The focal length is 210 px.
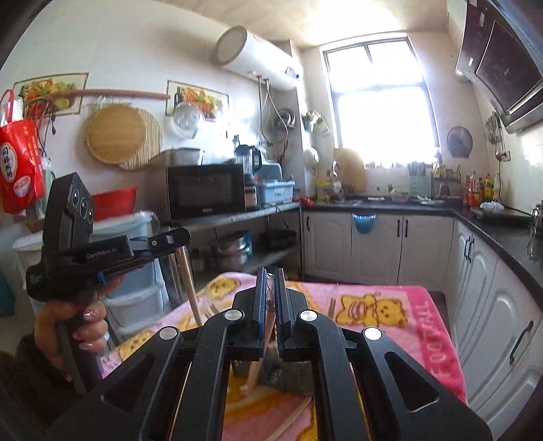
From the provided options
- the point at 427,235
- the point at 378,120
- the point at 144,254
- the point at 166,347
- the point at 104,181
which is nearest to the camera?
the point at 166,347

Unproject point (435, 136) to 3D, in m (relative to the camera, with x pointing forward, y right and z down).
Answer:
(1.405, 1.607, -0.839)

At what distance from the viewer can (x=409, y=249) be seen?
4.131 ft

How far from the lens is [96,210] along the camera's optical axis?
2.111ft

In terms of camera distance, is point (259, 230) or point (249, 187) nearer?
point (249, 187)

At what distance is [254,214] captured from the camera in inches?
49.98

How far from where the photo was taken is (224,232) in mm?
1576

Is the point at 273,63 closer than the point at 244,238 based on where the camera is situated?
No

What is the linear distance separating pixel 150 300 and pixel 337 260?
1395 millimetres

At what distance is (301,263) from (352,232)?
0.537m

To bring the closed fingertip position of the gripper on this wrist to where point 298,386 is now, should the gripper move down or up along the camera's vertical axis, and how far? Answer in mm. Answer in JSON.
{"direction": "down", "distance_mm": 245}

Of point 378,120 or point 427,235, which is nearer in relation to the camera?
point 427,235

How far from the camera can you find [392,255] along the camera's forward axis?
1.348 metres

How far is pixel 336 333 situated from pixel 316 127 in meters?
2.313

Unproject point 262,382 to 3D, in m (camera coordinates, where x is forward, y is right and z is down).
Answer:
(0.311, -0.014, 0.303)

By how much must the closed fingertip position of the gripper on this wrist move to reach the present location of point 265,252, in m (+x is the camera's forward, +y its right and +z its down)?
(1.438, -0.035, 0.183)

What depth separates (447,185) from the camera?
1295mm

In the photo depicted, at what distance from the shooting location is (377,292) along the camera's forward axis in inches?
23.59

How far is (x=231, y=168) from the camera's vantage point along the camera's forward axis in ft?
3.307

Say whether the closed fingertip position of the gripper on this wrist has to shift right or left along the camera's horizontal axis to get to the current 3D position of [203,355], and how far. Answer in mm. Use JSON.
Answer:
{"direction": "left", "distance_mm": 23}

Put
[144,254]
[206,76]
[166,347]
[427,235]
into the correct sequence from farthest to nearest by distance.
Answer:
[206,76]
[427,235]
[144,254]
[166,347]

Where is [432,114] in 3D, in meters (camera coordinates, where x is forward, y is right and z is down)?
(1.365, 1.602, -1.074)

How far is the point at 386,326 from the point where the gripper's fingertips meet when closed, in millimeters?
481

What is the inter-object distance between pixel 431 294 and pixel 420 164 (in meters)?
1.164

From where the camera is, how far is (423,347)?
0.311m

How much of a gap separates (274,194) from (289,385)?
4.463ft

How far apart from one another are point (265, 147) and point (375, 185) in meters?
1.150
